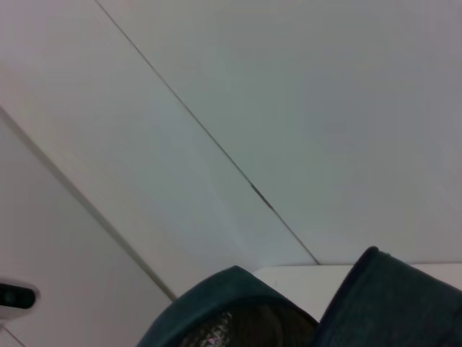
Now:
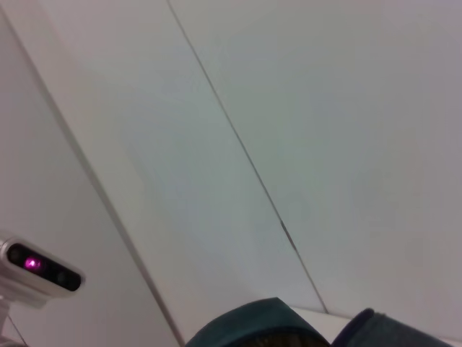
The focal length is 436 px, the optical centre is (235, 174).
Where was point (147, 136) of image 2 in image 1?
[99, 128]
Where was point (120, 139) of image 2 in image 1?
[76, 137]
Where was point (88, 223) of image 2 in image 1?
[74, 229]
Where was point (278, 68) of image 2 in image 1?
[200, 19]
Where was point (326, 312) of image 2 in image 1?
[318, 264]
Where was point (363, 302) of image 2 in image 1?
[351, 247]
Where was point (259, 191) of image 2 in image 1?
[221, 158]
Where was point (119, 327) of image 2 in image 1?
[131, 323]
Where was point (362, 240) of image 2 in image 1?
[333, 184]
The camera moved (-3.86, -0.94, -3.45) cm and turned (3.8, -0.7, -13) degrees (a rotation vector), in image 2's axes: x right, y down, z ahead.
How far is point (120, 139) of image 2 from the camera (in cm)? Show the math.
Same point in image 1: (76, 137)
Lens distortion: small
Without the rotation = (76, 137) rotated by (-3.8, 0.7, 13) degrees = (92, 132)
Parallax in x = 92 - 120 = -28 px
Pixels from centre = 92 - 235 = -143 px
Depth = (focal length · move right - pixels from centre · move ahead) / parallax = (436 · (-3.86) - (-143) · (-3.45)) / (-28) = (-1682.96 - 493.35) / (-28) = -2176.31 / (-28) = 77.7 cm
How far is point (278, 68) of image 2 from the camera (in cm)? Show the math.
Same point in image 1: (200, 19)
Lens distortion: small
Without the rotation = (200, 19) rotated by (-3.8, 0.7, 13) degrees = (238, 48)
Parallax in x = 238 - 278 = -40 px
Pixels from centre = 238 - 235 = 3 px
Depth = (focal length · move right - pixels from centre · move ahead) / parallax = (436 · (-3.86) - 3 · (-3.45)) / (-40) = (-1682.96 - (-10.35)) / (-40) = -1672.61 / (-40) = 41.8 cm
